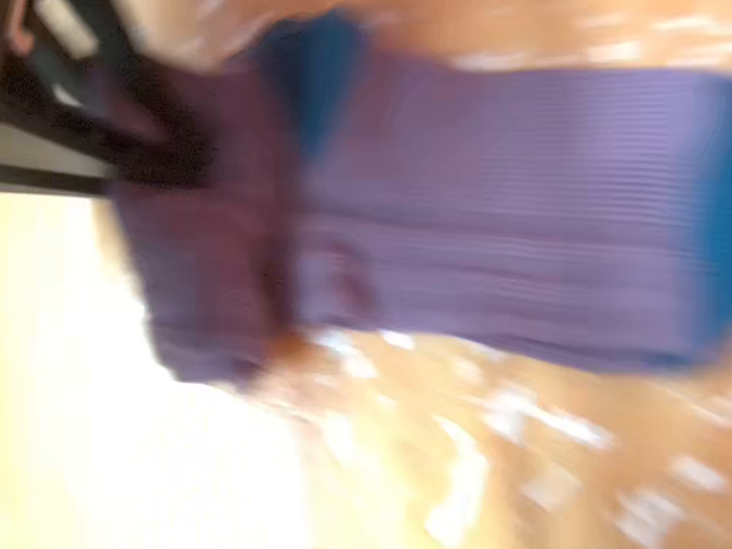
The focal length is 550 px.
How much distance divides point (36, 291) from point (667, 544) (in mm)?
238

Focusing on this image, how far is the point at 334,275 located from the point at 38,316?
114mm

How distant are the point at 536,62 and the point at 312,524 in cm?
16.7

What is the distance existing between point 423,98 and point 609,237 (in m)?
0.075

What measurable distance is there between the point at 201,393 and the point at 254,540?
0.172 feet

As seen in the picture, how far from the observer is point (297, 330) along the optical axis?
7.62 inches

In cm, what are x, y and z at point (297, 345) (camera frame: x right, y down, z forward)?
(-2.4, 2.4, 19.4)

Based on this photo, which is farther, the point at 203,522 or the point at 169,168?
the point at 203,522

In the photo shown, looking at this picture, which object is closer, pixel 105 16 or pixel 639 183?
pixel 105 16

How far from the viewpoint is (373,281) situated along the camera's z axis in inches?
7.36

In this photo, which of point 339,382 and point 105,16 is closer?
point 105,16

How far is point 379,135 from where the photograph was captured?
19.0 centimetres

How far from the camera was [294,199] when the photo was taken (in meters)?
0.192

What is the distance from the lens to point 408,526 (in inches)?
7.15

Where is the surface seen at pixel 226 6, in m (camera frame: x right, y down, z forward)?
(-0.049, -0.087, 0.210)

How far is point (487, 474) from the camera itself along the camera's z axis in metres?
0.180

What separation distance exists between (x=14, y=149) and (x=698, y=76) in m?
0.197

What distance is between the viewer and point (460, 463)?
0.596 ft

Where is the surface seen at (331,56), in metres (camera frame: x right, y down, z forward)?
(-0.011, -0.067, 0.195)

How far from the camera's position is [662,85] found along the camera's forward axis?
7.27 inches

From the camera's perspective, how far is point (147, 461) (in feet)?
0.645
